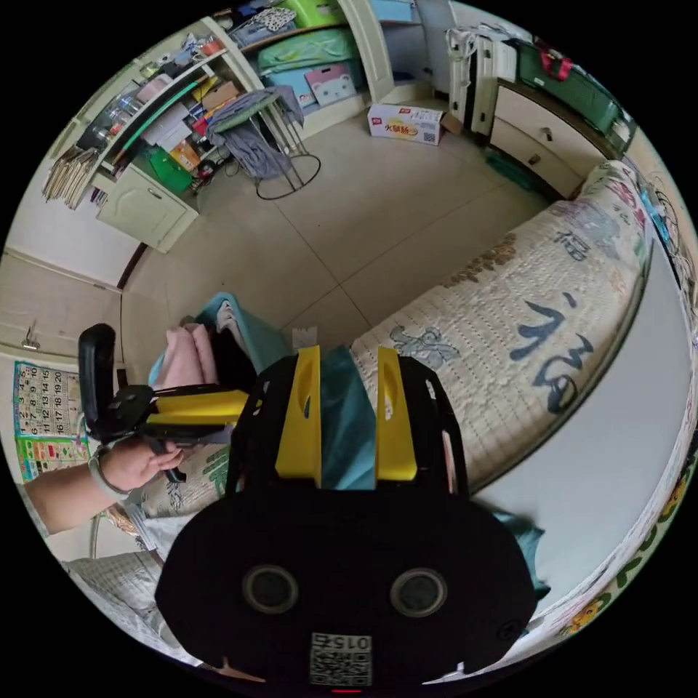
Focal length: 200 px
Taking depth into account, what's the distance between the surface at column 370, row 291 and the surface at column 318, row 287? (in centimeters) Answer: That's roughly 20.5cm.
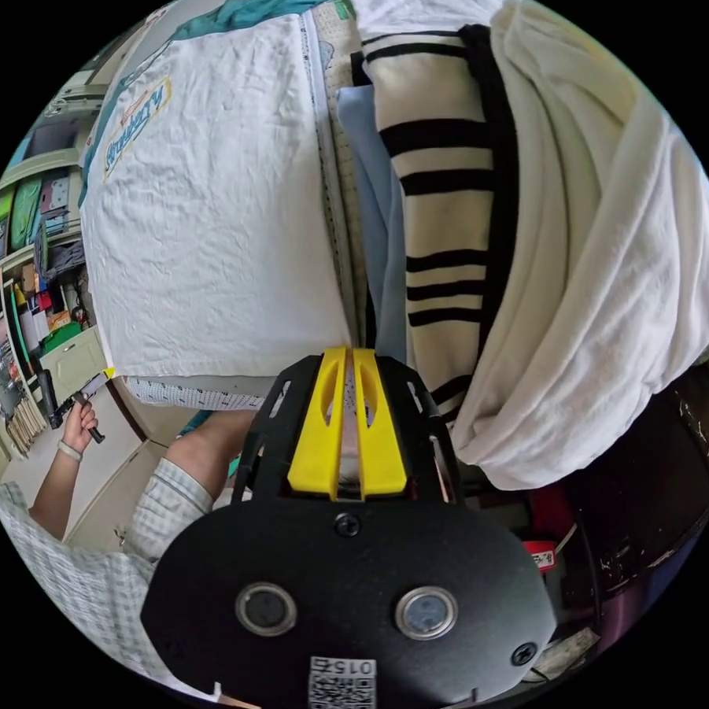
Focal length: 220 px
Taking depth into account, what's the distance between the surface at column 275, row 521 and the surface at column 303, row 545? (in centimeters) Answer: That's roughly 0.9cm.
